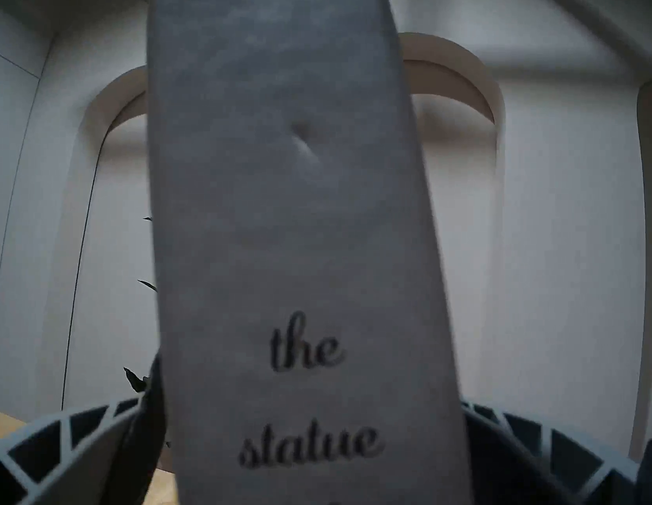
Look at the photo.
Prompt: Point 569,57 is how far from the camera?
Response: 54.7 in

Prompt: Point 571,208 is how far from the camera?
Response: 50.7 in

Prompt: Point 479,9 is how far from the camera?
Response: 59.8 in

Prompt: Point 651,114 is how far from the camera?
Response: 57.0 in

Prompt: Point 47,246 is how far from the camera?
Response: 72.6 in

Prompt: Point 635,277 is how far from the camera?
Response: 46.8 in

